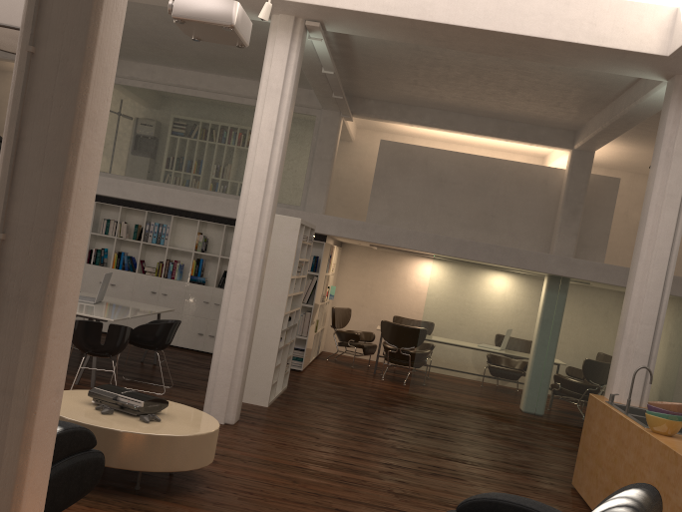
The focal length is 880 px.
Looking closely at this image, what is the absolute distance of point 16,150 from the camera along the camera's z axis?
14.6 feet

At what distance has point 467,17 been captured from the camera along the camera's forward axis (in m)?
9.88

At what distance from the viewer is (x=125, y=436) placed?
7.04m

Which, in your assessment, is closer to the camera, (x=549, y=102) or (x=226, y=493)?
(x=226, y=493)

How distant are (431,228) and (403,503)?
31.0ft

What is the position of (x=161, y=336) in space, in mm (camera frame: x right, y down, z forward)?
(-2442, 1095, 11858)

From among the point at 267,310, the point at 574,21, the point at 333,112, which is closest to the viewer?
the point at 574,21

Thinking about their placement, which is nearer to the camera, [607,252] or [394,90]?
[394,90]

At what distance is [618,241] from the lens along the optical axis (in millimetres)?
20563

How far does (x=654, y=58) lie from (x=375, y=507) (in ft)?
18.8

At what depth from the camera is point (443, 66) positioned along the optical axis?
44.1 feet

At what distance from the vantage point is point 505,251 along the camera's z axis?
15954mm

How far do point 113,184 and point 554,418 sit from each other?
9.26 metres

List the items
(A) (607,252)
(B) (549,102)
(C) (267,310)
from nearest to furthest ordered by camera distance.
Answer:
(C) (267,310), (B) (549,102), (A) (607,252)

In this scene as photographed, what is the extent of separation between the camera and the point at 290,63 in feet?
35.3

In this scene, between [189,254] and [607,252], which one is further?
[607,252]

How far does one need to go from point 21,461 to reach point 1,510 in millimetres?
275

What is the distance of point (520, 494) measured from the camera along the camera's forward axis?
9.94 meters

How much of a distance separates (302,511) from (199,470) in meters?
1.25

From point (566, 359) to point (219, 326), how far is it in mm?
7881

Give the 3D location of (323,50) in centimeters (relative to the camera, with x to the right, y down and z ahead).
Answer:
(-24, -272, 1189)

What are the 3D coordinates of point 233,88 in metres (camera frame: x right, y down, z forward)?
(-2.09, -3.24, 17.26)

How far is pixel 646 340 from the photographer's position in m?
10.4
